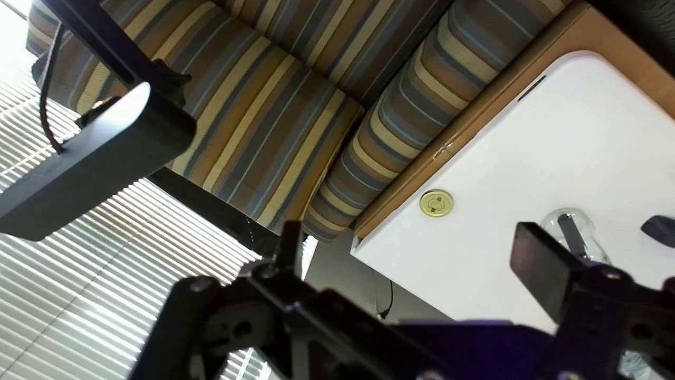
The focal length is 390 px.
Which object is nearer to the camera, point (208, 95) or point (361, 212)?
point (208, 95)

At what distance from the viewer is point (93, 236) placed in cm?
106.6

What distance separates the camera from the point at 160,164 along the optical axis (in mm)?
210

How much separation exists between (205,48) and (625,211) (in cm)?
89.7

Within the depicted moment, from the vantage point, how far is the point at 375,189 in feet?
2.92

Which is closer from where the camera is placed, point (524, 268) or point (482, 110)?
point (524, 268)

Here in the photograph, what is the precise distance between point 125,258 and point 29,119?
0.53 metres

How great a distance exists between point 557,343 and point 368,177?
0.80 meters

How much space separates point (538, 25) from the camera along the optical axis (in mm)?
646

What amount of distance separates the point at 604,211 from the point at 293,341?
2.718 feet

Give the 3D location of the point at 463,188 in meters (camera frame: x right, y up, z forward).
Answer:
(0.254, 0.007, 0.780)

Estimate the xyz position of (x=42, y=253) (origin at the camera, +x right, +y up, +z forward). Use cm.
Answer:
(-73.4, -15.4, 96.7)

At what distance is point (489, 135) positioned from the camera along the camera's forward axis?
0.70 meters

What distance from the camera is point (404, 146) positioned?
81.1 cm

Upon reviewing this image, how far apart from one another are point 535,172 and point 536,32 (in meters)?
0.24

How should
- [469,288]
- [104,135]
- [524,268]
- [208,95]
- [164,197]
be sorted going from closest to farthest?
[524,268], [104,135], [208,95], [469,288], [164,197]

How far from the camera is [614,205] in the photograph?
0.73 metres

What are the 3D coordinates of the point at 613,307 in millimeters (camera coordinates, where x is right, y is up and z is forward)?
(66, -28, 93)

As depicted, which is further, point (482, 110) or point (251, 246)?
point (251, 246)

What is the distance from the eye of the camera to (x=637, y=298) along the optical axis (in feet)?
0.36

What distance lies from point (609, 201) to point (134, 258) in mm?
1156

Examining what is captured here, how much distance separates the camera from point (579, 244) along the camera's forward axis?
68.0 cm

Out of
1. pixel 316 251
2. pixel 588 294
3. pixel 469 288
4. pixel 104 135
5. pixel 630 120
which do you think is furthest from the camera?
pixel 316 251
